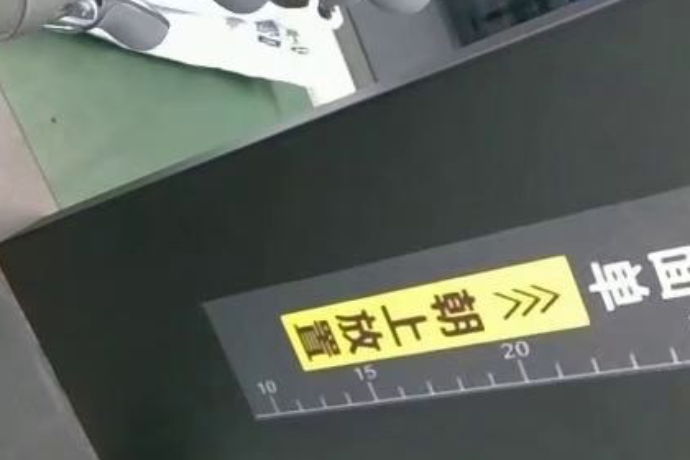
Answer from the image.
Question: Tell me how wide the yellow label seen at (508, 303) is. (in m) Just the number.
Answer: 0.018

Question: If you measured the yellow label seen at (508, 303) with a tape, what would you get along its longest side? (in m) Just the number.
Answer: 0.081

